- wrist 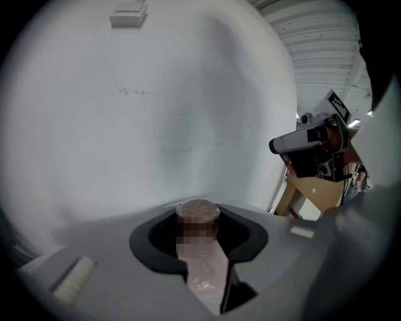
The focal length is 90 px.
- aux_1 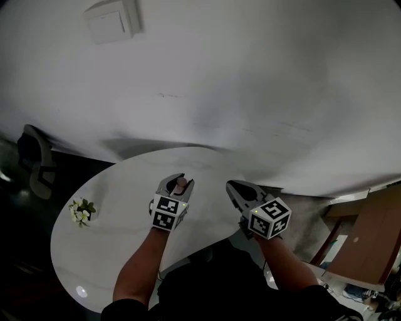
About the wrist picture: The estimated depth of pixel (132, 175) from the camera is 21.6 centimetres.
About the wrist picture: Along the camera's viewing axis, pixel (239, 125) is 36.3 centimetres out.
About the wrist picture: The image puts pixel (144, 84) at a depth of 16.9 centimetres.
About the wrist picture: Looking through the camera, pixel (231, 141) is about 36.3 centimetres away.
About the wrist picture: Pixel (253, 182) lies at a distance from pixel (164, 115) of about 62.9 centimetres.
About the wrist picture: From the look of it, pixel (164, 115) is 21.8 centimetres from the camera.
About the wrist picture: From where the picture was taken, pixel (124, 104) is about 16.3 centimetres away.
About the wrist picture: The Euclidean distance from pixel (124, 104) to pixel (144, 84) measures 6.8 centimetres.
